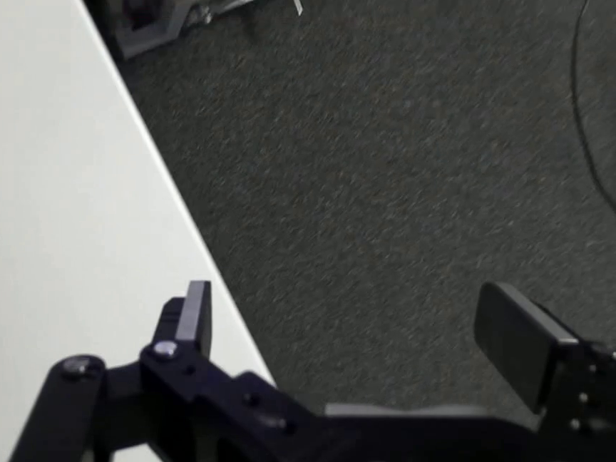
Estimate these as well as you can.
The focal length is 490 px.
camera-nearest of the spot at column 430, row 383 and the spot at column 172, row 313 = The spot at column 172, row 313.
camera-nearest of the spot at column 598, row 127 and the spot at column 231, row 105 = The spot at column 231, row 105.
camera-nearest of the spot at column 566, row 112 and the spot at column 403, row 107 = The spot at column 403, row 107.
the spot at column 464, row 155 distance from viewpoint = 167 cm.
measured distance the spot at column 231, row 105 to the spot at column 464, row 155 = 79 cm.
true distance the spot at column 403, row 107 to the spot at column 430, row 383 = 94 cm.
